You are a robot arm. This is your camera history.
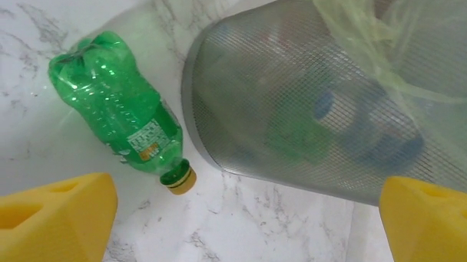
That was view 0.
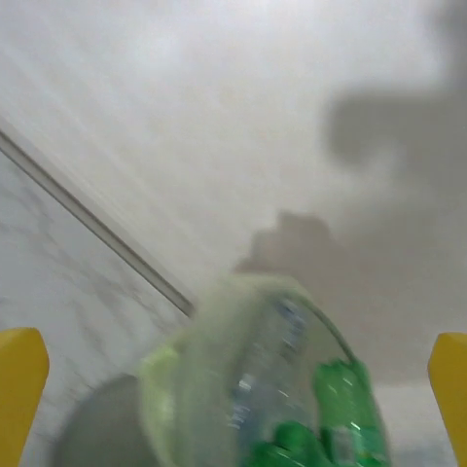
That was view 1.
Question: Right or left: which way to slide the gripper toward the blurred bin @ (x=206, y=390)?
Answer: left

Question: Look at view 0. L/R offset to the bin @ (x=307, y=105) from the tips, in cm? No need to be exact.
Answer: right 5

